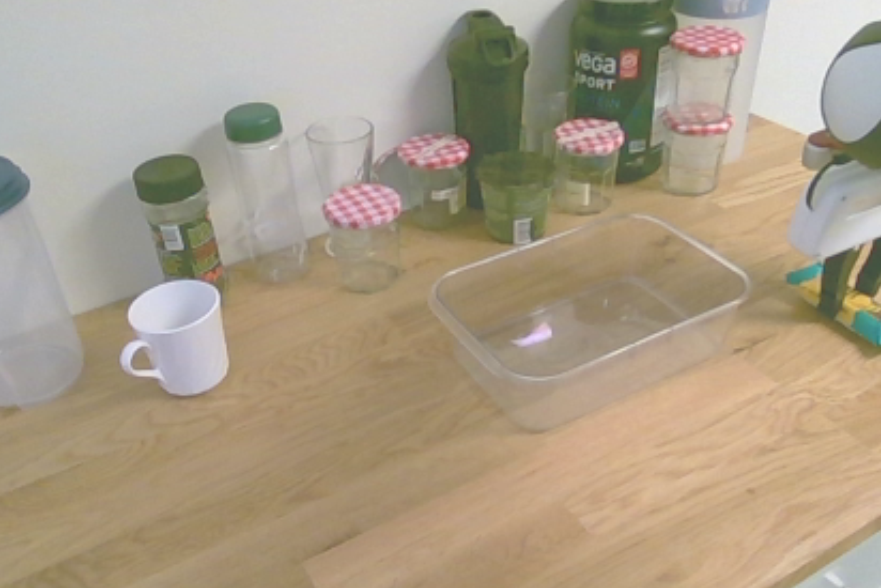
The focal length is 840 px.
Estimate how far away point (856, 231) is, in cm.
73.2
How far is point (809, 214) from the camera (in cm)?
71.3
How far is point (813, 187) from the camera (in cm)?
69.4
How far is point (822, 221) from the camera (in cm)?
70.4
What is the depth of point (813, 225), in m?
0.711
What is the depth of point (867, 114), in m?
0.564
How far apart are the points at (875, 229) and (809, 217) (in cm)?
8.0
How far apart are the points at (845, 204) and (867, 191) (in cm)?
2.3
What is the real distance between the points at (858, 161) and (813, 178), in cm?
9.3
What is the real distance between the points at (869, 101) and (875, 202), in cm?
19.3
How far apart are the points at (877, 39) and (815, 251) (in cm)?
21.2
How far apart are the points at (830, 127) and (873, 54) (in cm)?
5.8
